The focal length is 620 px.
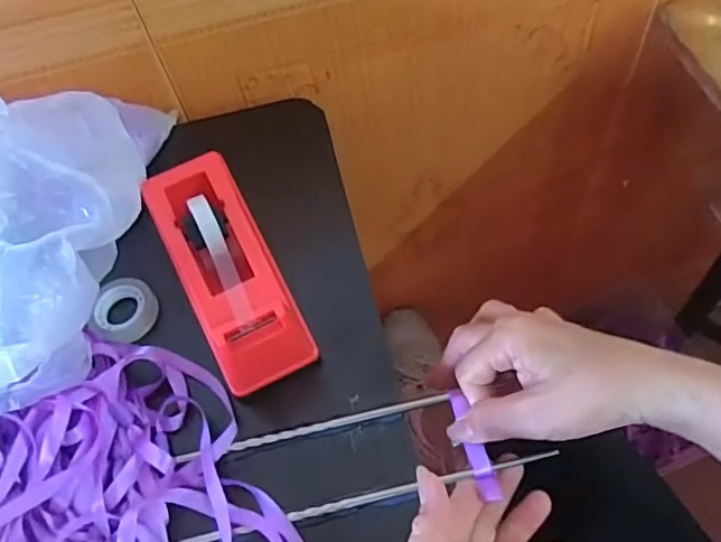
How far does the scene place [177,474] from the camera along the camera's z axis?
1.225 ft

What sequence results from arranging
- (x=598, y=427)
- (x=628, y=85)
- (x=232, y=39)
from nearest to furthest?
(x=598, y=427) < (x=232, y=39) < (x=628, y=85)

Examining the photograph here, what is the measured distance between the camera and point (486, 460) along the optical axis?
362mm

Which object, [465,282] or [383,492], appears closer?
[383,492]

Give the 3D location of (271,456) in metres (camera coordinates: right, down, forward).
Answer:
(-0.054, 0.113, 0.381)

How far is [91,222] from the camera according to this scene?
1.139ft

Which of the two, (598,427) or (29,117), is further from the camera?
(29,117)

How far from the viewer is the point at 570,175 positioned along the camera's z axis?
829 millimetres

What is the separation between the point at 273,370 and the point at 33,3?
1.052 ft

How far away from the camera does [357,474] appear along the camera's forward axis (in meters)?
0.375

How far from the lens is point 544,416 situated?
325 mm

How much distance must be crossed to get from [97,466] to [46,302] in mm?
106

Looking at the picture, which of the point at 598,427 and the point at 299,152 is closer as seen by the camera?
the point at 598,427

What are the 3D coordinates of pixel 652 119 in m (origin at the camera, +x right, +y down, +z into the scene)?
(0.342, -0.178, 0.732)

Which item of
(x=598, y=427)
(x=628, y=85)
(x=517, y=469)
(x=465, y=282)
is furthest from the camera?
(x=465, y=282)

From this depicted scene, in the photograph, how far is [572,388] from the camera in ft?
1.046

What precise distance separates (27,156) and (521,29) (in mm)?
444

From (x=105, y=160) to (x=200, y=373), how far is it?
0.546 ft

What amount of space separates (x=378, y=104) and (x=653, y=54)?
0.950 ft

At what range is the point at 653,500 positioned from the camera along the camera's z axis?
0.483 m

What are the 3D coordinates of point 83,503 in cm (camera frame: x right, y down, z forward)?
(-15.9, 13.4, 35.9)

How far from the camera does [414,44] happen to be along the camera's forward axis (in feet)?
1.879

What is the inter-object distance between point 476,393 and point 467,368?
16 millimetres
